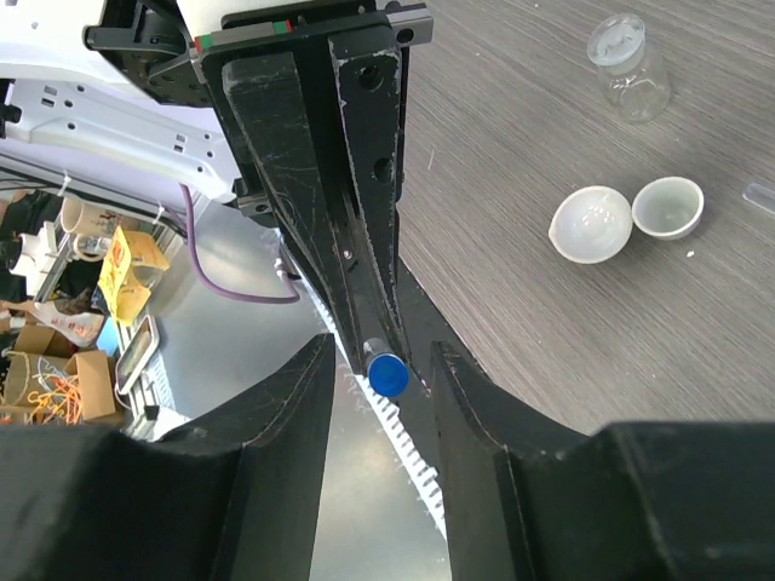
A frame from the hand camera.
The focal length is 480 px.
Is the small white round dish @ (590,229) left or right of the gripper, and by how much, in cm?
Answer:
right by 17.0 centimeters
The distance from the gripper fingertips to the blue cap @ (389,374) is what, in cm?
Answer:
about 1.0 centimeters
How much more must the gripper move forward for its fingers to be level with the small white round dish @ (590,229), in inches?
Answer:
about 8.3 inches
